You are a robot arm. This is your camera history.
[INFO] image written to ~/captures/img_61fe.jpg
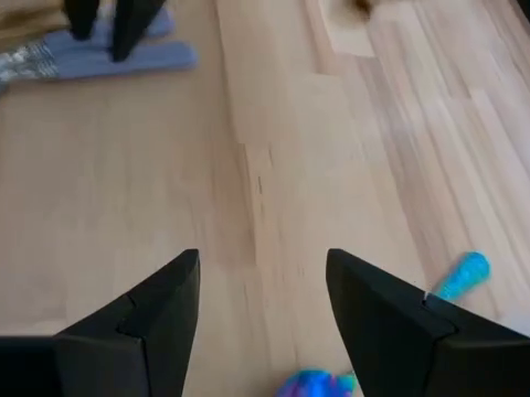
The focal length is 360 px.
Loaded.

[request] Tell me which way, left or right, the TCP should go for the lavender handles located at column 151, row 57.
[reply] Left.
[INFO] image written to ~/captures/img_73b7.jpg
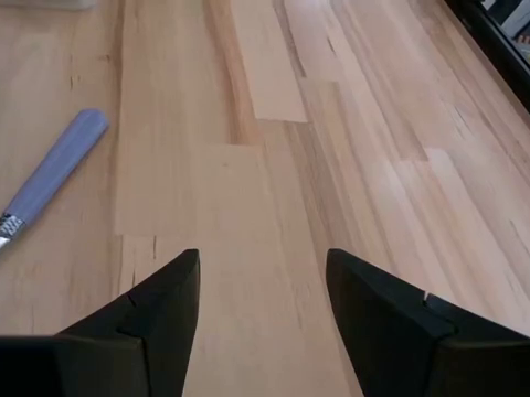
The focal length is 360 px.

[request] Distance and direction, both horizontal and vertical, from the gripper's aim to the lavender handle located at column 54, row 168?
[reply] 10.8 centimeters to the left / 0.5 centimeters up.
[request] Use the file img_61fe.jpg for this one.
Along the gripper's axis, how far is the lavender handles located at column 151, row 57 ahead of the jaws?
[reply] 13.9 centimeters.
